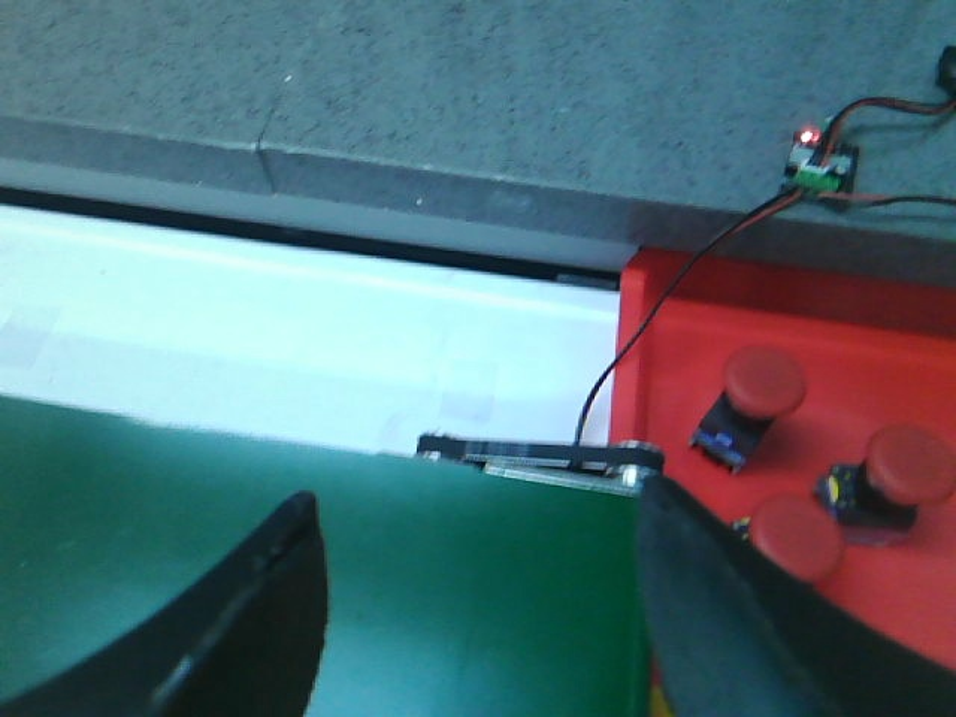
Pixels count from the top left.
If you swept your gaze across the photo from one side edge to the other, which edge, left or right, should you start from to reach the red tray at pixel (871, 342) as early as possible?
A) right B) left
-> A)
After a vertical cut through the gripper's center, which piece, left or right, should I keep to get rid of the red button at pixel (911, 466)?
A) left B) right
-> A)
